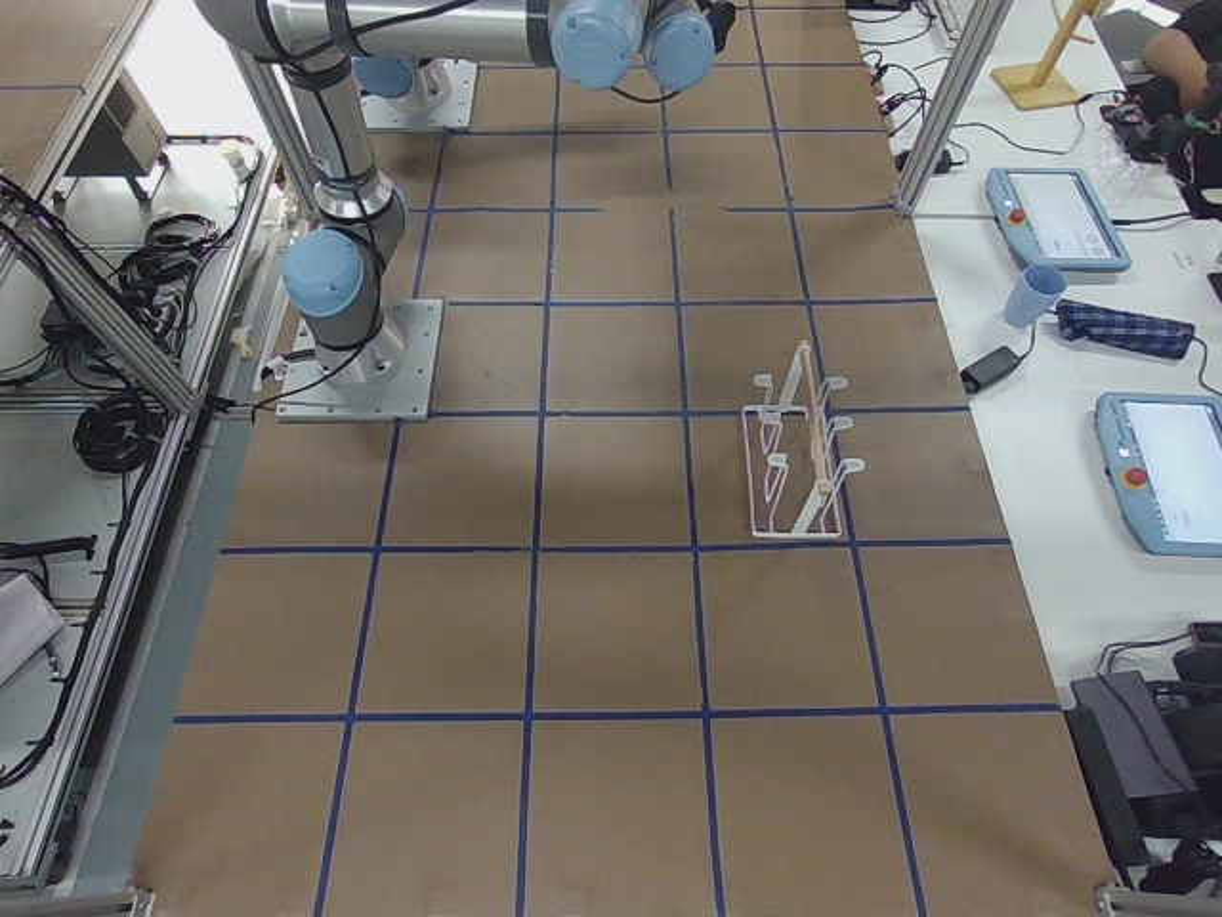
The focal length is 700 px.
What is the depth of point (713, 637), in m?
1.00
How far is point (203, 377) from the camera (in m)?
2.03
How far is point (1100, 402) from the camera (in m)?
1.25
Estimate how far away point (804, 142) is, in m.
1.52
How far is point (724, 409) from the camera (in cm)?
118.3
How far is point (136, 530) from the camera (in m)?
1.78
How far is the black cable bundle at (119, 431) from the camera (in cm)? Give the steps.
Real span ≈ 24.4 cm
Edges: (73, 431), (165, 431)
Apparent span = 165 - 73 = 92 px
Depth = focal length * real span / apparent span = 700 * 24.4 / 92 = 185.7 cm
